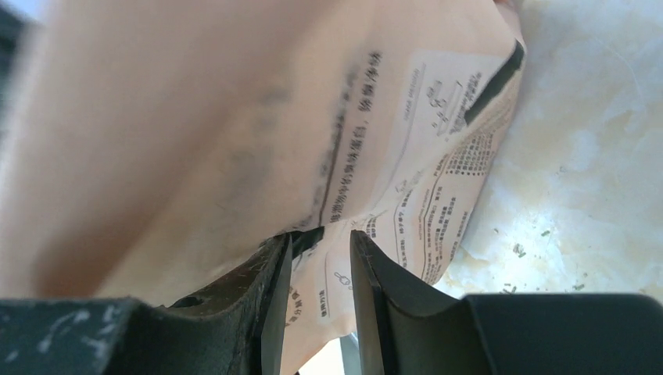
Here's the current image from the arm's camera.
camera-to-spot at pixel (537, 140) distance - 225mm
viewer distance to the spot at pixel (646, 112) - 185mm
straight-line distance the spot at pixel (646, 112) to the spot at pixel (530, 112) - 58mm
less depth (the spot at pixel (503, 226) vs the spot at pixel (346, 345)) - the spot at pixel (503, 226)
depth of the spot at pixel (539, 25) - 218mm
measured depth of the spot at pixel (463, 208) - 241mm
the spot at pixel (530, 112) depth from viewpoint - 226mm
